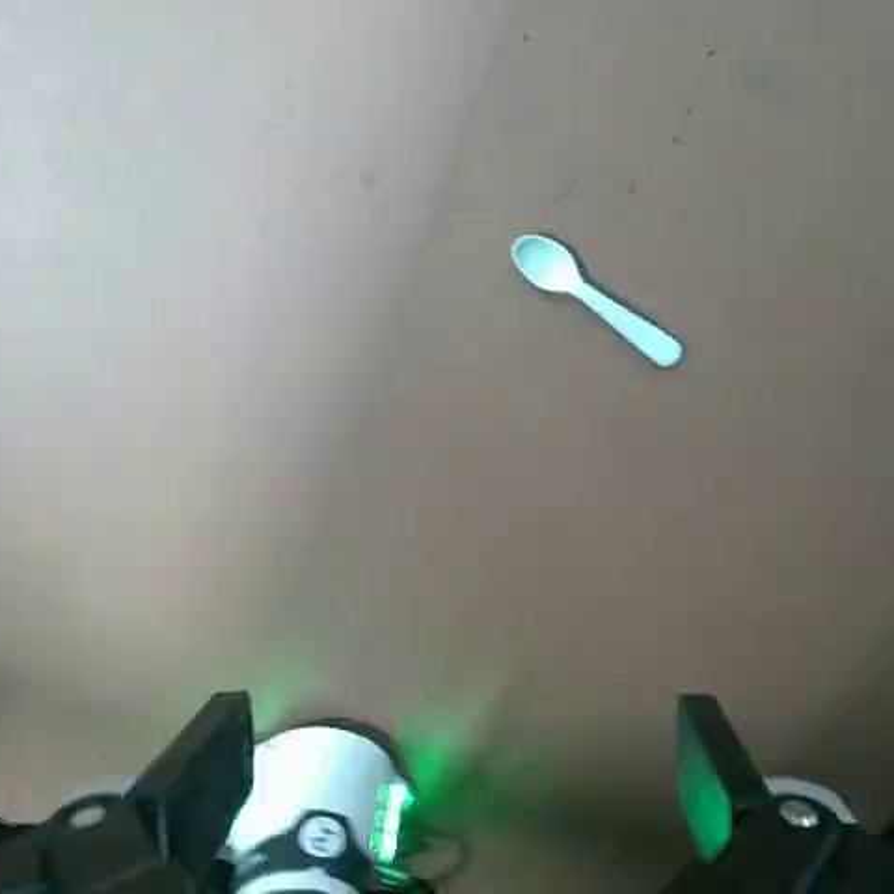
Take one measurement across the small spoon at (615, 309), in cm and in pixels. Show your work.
Actual span: about 15.5 cm
Edge pixels: (515, 242), (682, 354)
Apparent span = sqrt((682 - 515)^2 + (354 - 242)^2) = 201 px
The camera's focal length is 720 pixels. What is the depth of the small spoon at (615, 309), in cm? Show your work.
Distance = focal length * actual span / apparent span = 720 * 15.5 / 201 = 55.5 cm
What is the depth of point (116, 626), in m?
0.647
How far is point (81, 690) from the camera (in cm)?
67.9
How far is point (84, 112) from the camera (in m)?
0.458
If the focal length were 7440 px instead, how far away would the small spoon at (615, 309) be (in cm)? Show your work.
Distance = focal length * actual span / apparent span = 7440 * 15.5 / 201 = 573.7 cm
